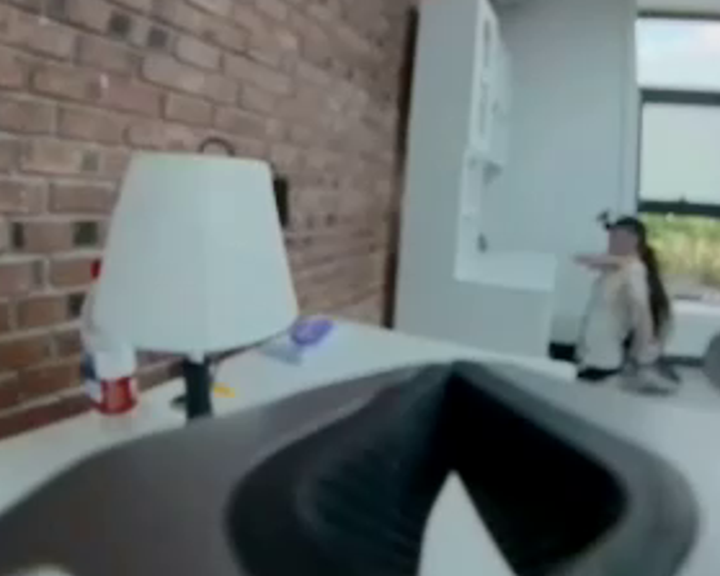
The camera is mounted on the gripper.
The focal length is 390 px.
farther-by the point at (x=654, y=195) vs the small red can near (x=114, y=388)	1.707 meters.
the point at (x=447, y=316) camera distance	1.493 meters.
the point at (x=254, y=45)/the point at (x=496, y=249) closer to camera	The point at (x=254, y=45).
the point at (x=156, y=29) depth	0.579 meters.
